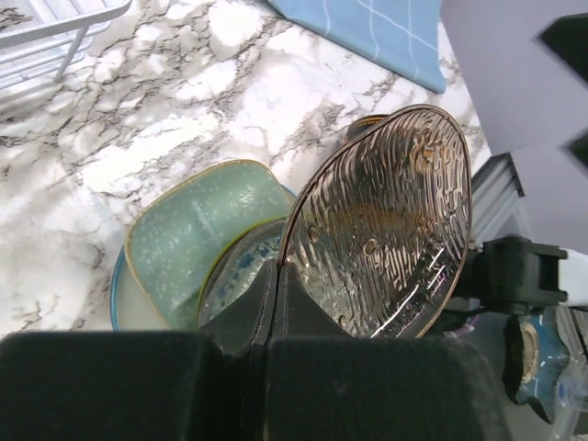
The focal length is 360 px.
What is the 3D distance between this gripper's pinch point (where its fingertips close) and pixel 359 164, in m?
0.056

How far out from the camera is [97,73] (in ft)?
0.920

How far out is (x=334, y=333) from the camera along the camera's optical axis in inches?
3.09

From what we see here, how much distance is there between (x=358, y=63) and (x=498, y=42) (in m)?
0.289

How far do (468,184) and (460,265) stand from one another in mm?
47

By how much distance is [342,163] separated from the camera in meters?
0.147

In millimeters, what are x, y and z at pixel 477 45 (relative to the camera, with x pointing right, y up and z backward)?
(304, 302, -598)

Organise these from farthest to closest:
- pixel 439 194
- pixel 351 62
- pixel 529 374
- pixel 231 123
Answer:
pixel 529 374 → pixel 351 62 → pixel 231 123 → pixel 439 194

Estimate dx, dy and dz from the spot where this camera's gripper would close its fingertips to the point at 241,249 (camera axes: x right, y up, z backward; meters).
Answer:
(-0.033, 0.001, -0.109)

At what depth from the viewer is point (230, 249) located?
255 millimetres

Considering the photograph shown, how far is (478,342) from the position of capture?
0.565 metres

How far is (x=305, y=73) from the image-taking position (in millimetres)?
404

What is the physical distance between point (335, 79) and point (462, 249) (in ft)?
0.960

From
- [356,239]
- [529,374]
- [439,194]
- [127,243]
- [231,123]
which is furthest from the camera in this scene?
[529,374]

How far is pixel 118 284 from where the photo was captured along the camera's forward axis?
0.253m

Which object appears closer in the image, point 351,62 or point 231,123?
point 231,123

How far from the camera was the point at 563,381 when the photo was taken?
0.685 metres

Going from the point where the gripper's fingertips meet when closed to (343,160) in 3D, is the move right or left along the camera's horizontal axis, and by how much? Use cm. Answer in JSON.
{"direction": "right", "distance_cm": 2.5}

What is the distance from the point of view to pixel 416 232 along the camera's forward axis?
7.68 inches

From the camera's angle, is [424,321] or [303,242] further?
[424,321]

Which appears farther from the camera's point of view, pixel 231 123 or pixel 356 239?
pixel 231 123

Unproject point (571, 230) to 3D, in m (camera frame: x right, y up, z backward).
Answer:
(0.509, -0.010, -0.660)

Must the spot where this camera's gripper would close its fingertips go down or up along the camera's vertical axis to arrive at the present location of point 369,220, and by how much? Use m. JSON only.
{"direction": "up", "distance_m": 0.021}

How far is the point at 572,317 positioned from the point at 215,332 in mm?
998

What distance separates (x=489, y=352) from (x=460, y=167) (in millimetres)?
501

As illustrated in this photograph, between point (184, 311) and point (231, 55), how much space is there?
24.9cm

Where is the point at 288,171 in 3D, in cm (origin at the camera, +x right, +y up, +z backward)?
(-0.8, 5.7, -38.2)
